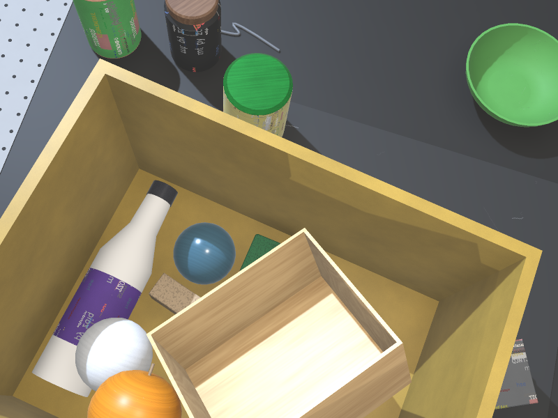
Q1. I want to know how far the ball at (204, 253) is from the camera. Answer in mm. No need to be exact. Reply in plain English.
A1. It's 637 millimeters away.

Q2. From the camera's point of view, which is nearer: the can at (258, 91) or pixel (409, 209)? Reply in plain English.
A2. Pixel (409, 209) is in front.

Q3. Pixel (409, 396) or pixel (282, 47), farther from camera? Reply in plain English.
A3. That's pixel (282, 47).

